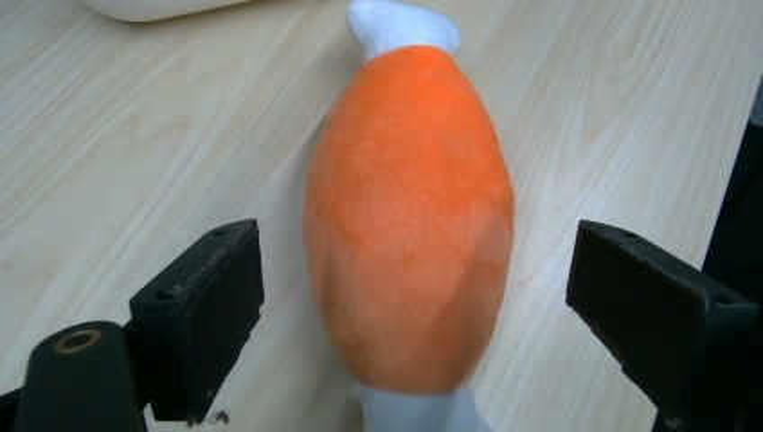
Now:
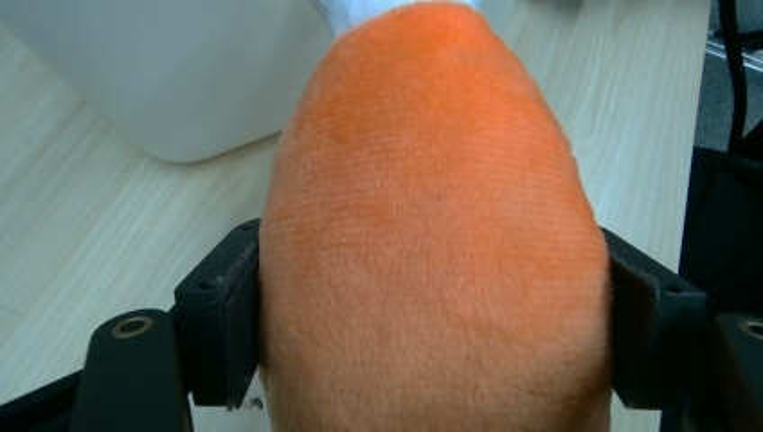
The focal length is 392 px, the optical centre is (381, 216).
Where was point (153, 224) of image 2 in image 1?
[81, 88]
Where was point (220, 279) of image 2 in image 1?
on the gripper
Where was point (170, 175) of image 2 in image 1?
[111, 37]
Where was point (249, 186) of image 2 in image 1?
[201, 61]
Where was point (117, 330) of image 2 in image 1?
on the gripper
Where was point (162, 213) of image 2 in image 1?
[94, 77]
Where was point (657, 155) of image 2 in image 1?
[709, 95]
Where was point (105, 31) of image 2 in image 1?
out of view
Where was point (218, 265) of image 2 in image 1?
on the gripper
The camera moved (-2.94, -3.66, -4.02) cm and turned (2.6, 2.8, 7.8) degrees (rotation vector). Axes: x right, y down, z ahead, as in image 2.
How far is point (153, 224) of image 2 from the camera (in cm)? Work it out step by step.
Same point in image 1: (81, 88)
Lens distortion: small
Corrected for the turn = (81, 88) rotated by (-2.6, -2.8, -7.8) degrees = (39, 147)
Disparity in x = 39 - 153 = -114 px
Pixels from centre = 39 - 381 = -342 px
Depth = (focal length × move right - pixels from centre × move ahead) / disparity = (392 × (-2.94) - (-342) × (-4.02)) / (-114) = (-1152.48 - 1374.84) / (-114) = -2527.32 / (-114) = 22.2 cm
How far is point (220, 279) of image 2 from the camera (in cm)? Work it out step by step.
Same point in image 1: it moves with the camera, so can't triangulate
Depth ≈ 6.9 cm
